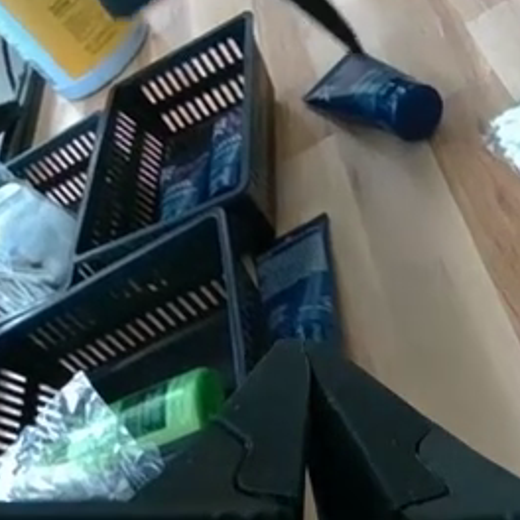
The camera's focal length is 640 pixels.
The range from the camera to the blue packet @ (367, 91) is 33cm.
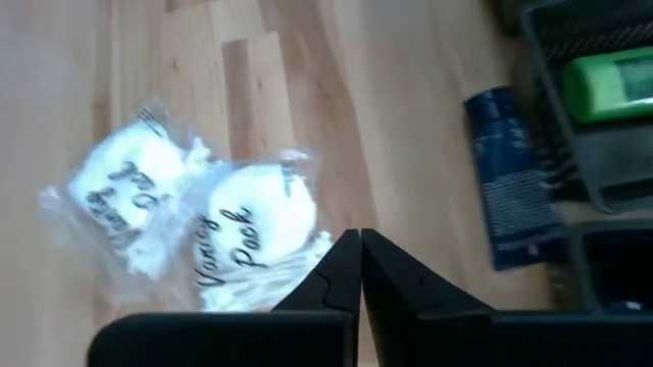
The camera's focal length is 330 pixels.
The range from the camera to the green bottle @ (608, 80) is 18cm.
